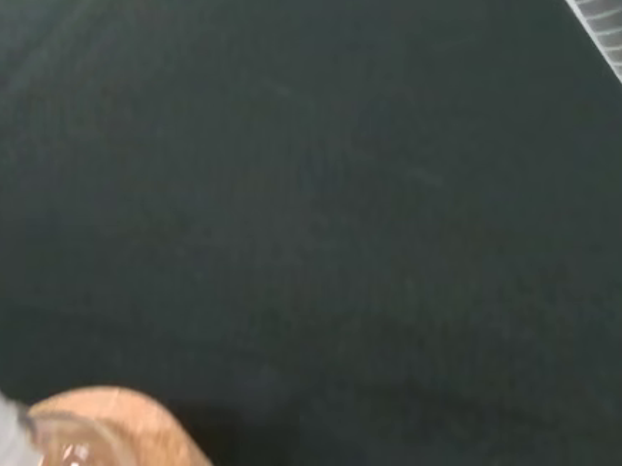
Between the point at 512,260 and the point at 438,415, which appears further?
the point at 512,260

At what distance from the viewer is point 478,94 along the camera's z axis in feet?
1.166

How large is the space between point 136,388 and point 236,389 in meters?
0.038

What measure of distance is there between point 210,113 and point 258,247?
0.092 meters

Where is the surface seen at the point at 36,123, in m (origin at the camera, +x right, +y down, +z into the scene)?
(-0.134, -0.054, 0.429)

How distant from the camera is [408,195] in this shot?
0.328 meters

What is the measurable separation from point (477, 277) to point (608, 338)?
48 millimetres

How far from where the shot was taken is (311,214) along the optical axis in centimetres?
33.5

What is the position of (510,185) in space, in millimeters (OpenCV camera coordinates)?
(72, -17, 317)

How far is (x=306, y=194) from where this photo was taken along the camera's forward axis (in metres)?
0.343

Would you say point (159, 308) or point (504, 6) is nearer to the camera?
point (159, 308)

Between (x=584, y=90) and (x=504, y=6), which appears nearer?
(x=584, y=90)

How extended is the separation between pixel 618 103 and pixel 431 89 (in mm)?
74

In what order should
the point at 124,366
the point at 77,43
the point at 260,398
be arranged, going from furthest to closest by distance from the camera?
the point at 77,43 → the point at 124,366 → the point at 260,398

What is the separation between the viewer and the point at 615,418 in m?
0.248

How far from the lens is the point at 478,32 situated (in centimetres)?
38.2

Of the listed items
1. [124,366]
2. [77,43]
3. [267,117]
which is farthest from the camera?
[77,43]

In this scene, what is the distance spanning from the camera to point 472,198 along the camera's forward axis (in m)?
0.318

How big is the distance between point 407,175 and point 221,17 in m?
0.164

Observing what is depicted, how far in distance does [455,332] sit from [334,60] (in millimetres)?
164

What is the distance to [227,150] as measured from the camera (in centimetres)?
37.5

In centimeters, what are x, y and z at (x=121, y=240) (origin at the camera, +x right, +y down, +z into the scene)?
(-7.7, 0.3, 35.4)

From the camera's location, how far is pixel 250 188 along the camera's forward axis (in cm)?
35.5
